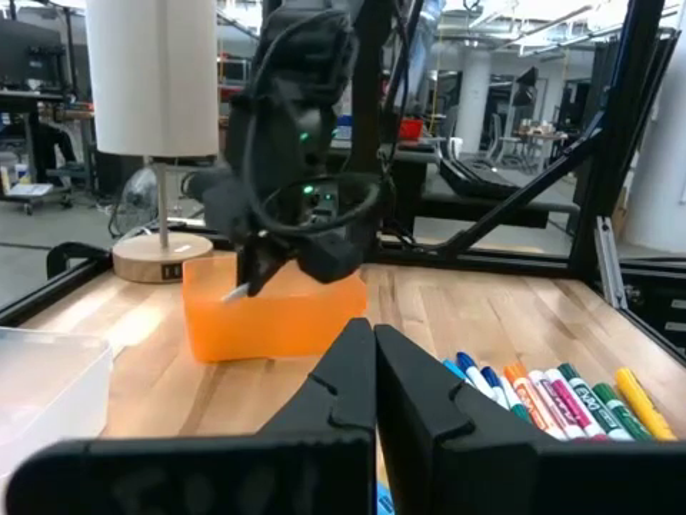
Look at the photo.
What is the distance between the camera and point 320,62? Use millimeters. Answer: Point 320,62 sits about 339 millimeters away.
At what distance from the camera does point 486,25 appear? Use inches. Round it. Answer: I'd say 148 inches.
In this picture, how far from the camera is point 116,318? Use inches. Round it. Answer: Around 18 inches.
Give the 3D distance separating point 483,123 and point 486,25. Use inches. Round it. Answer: approx 31 inches
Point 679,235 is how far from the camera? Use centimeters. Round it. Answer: Roughly 303 centimeters from the viewpoint.
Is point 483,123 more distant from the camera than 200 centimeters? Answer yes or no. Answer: yes
